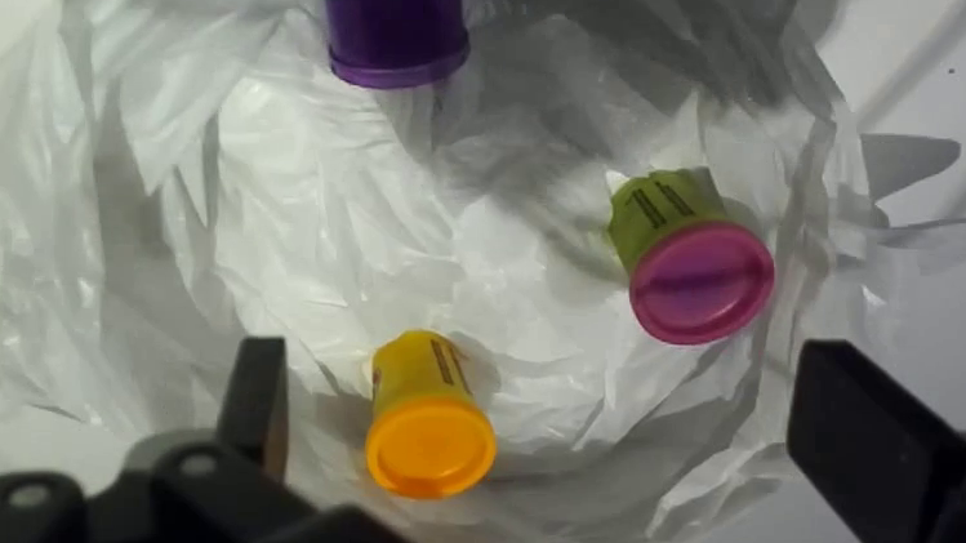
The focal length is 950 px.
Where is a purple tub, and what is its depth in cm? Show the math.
Position in the image: (396, 10)
Edge pixels: (324, 10), (463, 3)
Size in pixels = sqrt((463 - 324)^2 + (10 - 3)^2) = 139 px
Physical size ≈ 4.3 cm
Distance from the camera = focal length * physical size / size in pixels = 950 * 4.3 / 139 = 29.4 cm
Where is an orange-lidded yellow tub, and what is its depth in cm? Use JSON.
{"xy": [428, 409], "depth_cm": 36.0}
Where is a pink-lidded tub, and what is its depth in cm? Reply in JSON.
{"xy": [688, 257], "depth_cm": 33.3}
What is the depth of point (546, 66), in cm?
31.2
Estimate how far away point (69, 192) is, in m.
0.26
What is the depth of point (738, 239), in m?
0.33
